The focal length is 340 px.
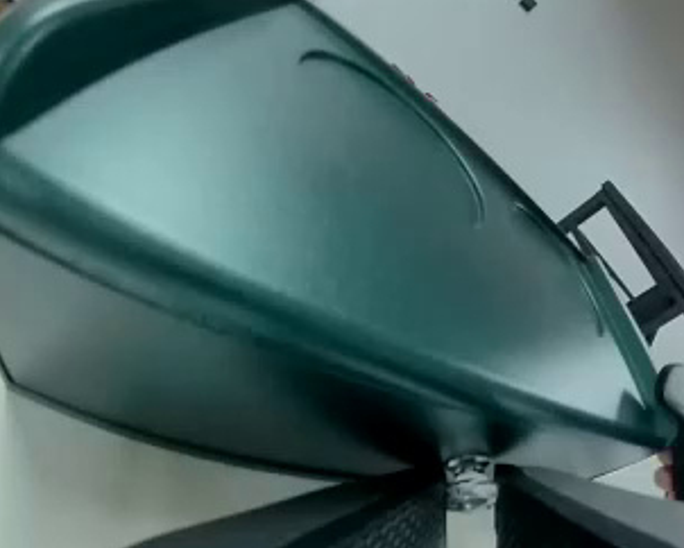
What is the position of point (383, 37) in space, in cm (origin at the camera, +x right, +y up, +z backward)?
(15.8, 141.0, -186.3)

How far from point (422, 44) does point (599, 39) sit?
1.128 metres

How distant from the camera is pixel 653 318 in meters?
1.444

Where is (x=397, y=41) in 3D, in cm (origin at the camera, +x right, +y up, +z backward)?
(24.1, 139.6, -186.7)

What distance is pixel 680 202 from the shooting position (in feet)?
6.405

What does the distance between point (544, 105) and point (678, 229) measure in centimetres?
188.4

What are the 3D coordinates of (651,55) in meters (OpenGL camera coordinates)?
(1.862, 1.556, -1.430)

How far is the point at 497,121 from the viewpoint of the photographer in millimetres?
2026

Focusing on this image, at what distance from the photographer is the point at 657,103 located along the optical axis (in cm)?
158.7

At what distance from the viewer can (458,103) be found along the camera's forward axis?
2.020 meters

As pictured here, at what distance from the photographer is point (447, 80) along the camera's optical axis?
6.384 feet

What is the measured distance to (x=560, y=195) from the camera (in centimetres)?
223.8

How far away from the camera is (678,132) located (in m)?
1.642

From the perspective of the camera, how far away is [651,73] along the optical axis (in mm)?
1498
